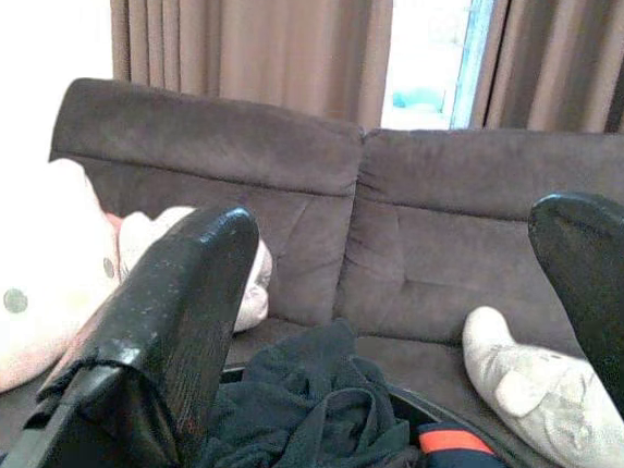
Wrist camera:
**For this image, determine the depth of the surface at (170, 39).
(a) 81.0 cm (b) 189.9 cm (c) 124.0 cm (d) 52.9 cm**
c

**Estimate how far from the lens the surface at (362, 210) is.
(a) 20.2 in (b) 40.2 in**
b

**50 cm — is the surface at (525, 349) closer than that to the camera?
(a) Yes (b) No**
b

